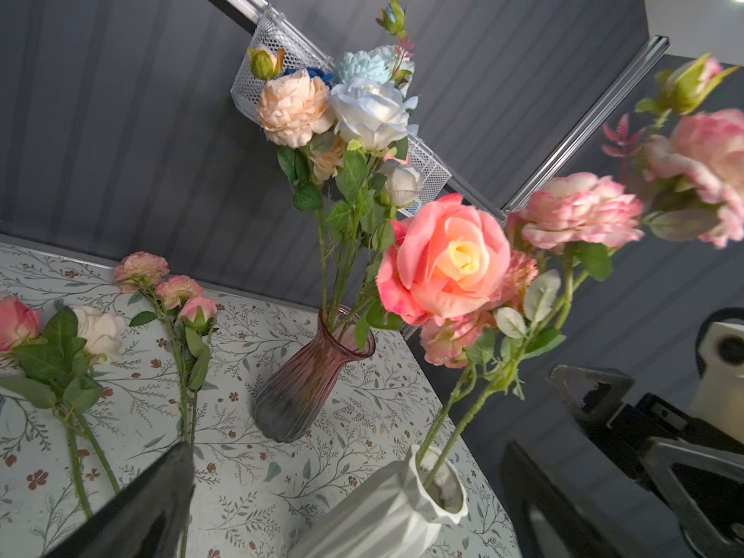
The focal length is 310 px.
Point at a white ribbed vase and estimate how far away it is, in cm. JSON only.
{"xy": [388, 520], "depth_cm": 29.5}
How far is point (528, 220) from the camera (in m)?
0.229
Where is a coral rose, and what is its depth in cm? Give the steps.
Location: (444, 266)
Endpoints: (378, 289), (503, 233)
Apparent span = sqrt((503 - 378)**2 + (289 - 233)**2) = 137 px
Actual span ~ 8.5 cm
Depth = focal length * actual span / apparent span = 310 * 8.5 / 137 = 19.2 cm
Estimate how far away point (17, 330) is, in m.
0.363
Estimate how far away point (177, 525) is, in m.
0.085
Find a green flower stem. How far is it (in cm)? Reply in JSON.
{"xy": [84, 425], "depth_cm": 35.9}
